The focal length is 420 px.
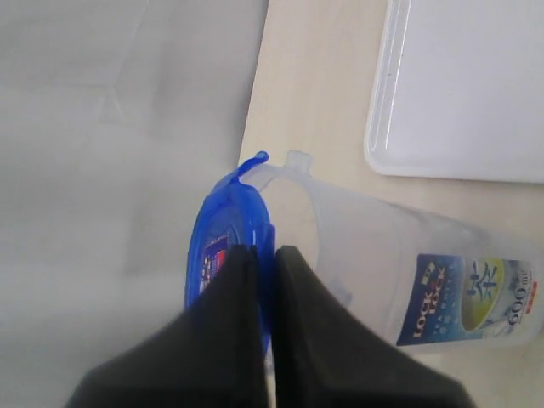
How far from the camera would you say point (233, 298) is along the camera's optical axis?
0.271ft

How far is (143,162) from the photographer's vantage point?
52.8cm

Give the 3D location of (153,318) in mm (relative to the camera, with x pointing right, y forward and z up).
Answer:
(-152, 548, -174)

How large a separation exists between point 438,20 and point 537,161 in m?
0.14

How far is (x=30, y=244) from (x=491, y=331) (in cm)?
46.6

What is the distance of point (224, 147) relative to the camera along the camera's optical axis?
57.8cm

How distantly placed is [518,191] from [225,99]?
1.322 ft

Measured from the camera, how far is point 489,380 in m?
0.25

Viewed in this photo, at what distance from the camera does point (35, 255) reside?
0.48 meters

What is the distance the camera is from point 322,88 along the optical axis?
442mm

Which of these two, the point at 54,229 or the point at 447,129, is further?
the point at 54,229

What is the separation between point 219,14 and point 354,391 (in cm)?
57.6

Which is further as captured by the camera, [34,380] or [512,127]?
[34,380]

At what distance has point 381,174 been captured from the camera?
1.146 feet

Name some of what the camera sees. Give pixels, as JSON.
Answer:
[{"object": "container", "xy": [374, 263]}]

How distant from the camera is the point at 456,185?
0.29 m

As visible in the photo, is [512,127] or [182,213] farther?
[182,213]

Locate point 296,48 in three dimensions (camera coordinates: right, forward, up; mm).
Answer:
(31, 504, 164)
